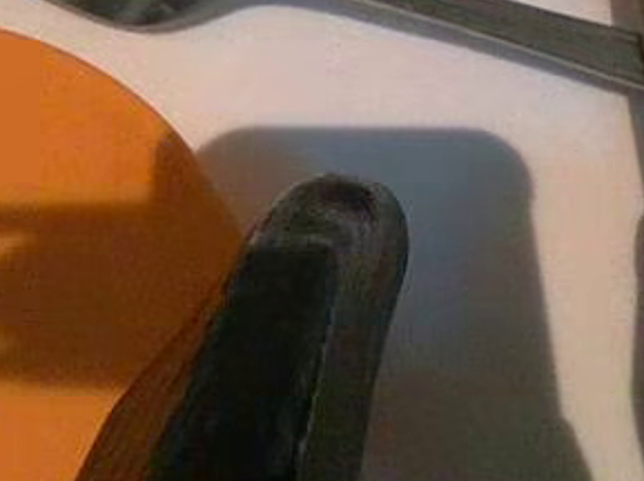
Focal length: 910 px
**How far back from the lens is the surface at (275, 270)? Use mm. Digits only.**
79

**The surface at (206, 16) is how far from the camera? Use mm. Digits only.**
147

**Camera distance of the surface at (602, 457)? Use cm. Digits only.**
10.7

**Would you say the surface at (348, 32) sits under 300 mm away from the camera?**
yes

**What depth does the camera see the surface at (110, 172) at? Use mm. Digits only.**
136

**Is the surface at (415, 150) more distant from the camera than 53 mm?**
yes

